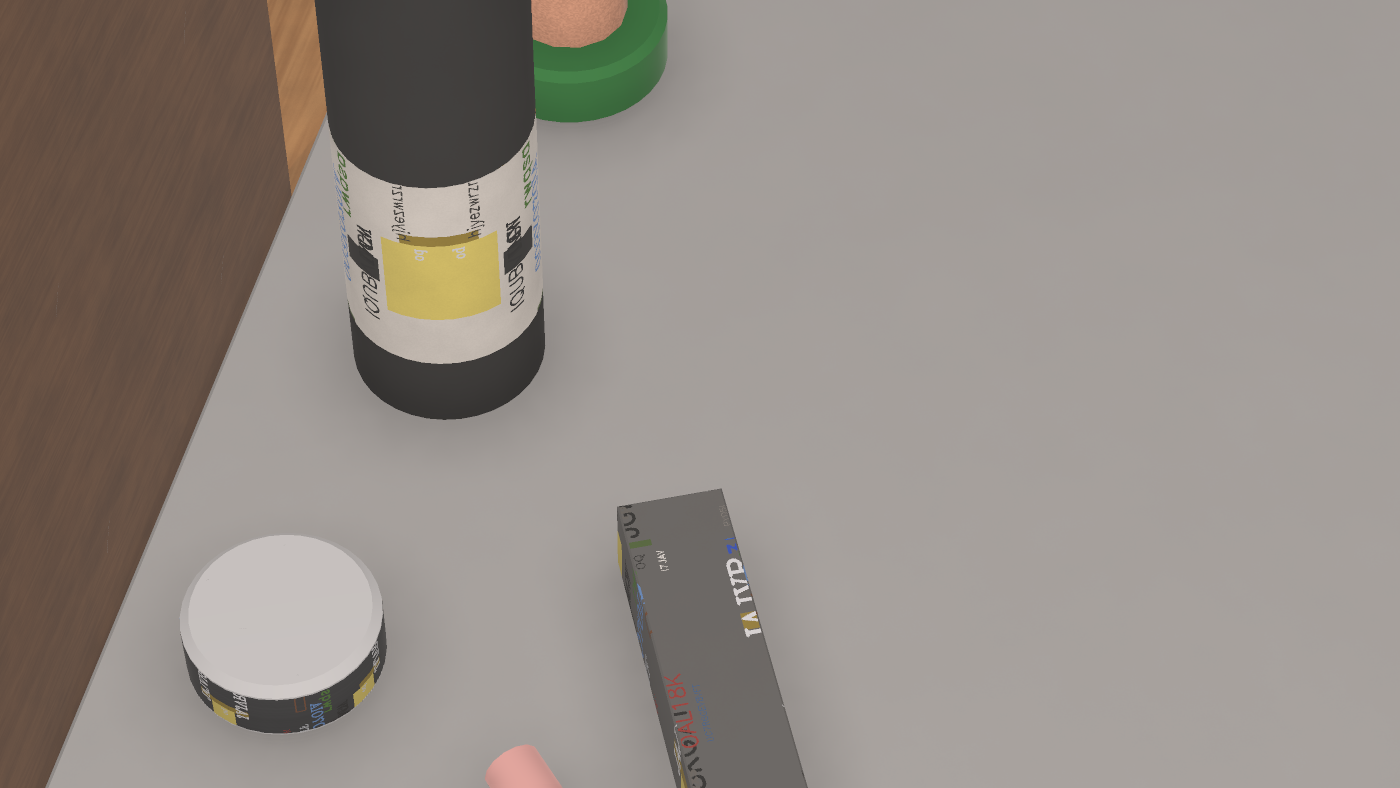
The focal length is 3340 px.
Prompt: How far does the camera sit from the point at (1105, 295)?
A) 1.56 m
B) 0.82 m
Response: A

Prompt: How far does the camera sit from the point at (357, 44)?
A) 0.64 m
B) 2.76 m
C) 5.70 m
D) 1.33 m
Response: D

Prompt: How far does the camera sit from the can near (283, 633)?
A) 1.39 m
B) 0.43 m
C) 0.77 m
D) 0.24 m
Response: A

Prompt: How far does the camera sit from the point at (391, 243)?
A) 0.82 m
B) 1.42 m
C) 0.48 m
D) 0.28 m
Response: B

